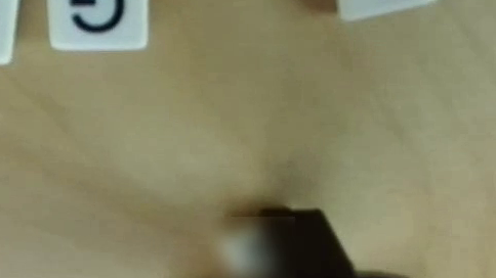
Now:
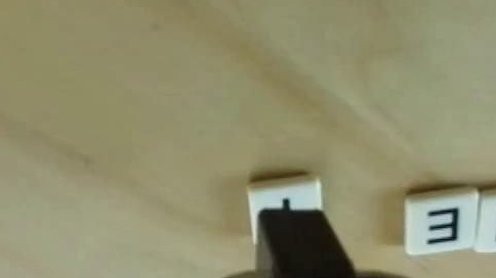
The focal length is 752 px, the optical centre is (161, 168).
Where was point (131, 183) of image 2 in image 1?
out of view
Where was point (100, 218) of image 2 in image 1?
out of view
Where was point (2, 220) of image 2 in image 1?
out of view
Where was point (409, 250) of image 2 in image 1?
out of view
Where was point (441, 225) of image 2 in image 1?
out of view
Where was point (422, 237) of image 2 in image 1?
out of view
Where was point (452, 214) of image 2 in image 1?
out of view
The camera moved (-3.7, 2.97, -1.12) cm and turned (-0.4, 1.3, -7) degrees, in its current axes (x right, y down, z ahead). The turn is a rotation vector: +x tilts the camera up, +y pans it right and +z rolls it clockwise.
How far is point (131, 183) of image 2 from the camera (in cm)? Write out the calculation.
Match in image 1: out of view, so can't triangulate
Depth by eye ≈ 19.7 cm
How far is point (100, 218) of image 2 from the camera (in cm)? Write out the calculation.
Match in image 1: out of view, so can't triangulate
Depth by eye ≈ 20.3 cm
